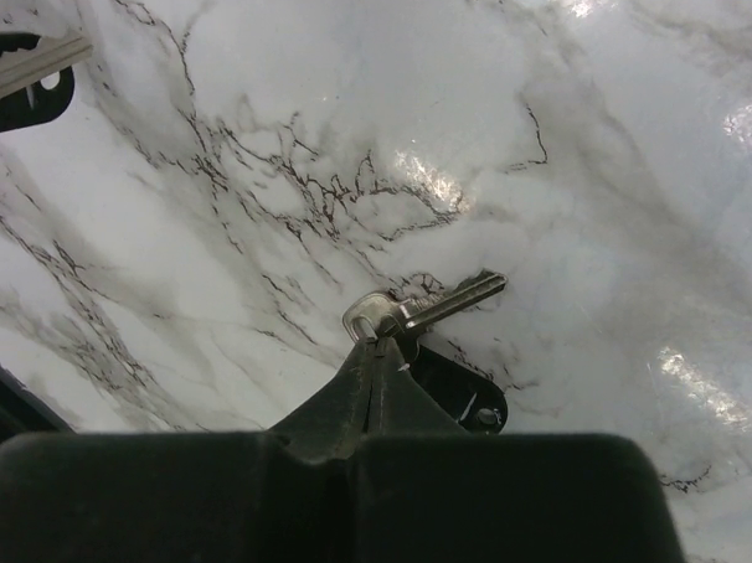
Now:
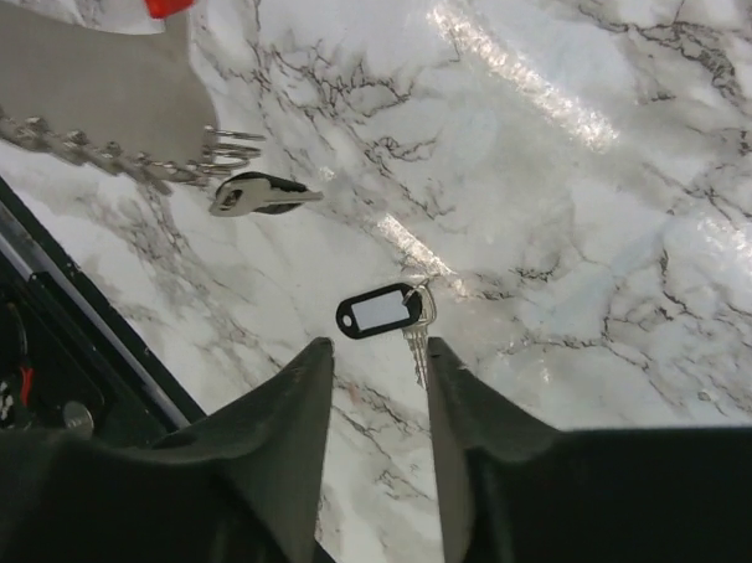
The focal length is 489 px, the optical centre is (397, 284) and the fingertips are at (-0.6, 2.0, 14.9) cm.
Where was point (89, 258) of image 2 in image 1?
[34, 377]
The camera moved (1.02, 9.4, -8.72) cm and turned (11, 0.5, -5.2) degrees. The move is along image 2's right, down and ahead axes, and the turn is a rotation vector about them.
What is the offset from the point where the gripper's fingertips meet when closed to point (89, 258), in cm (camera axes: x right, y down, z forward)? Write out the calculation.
In image 1: (34, 377)
Lens distortion: small
With the camera's turn undone = (34, 377) rotated by (-11, -0.5, 5.2) degrees = (-3, 444)
Parallax in y = 444 - 258 = 186 px
Pixels from centre = 444 - 284 = 160 px
Depth = (focal length * move down - pixels from centre * move ahead) / parallax = (489 * 9.4 - 160 * (-8.72)) / 186 = (4596.6 - (-1395.2)) / 186 = 5991.8 / 186 = 32.2 cm
Right of the camera ~ -20.5 cm
Down from the camera ~ -1.7 cm
Offset = (right, down, depth) - fingertips = (-20.5, -1.7, 32.2) - (-0.6, 2.0, 14.9) = (-19.9, -3.7, 17.3) cm
Would closing now pinch that exact spot? no
